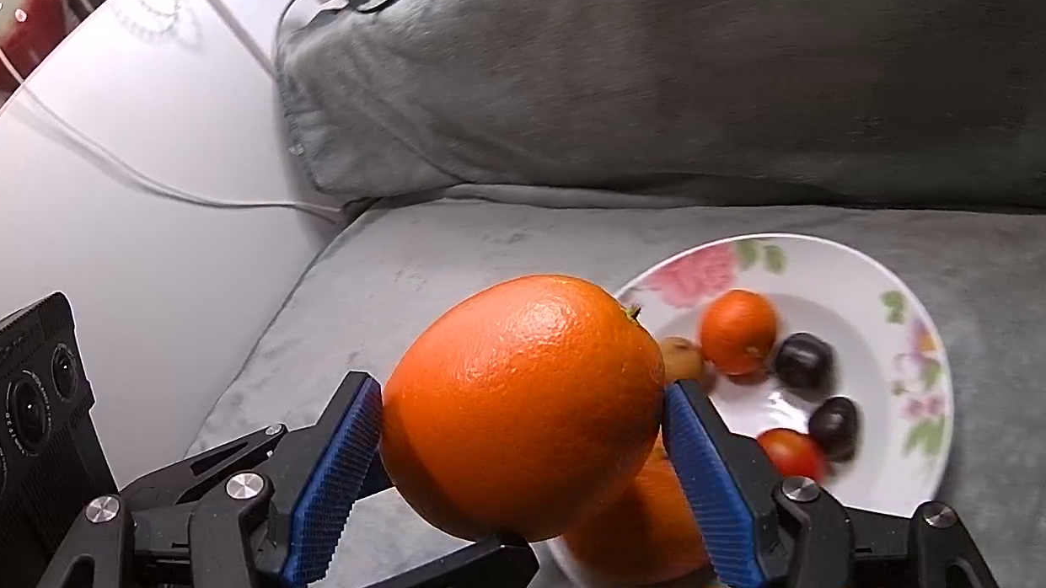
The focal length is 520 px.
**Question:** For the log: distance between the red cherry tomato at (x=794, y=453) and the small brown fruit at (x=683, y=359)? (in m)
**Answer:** ~0.071 metres

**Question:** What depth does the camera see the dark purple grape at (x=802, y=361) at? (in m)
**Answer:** Somewhere near 0.184 metres.

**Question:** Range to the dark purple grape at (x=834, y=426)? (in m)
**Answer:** 0.160 metres.

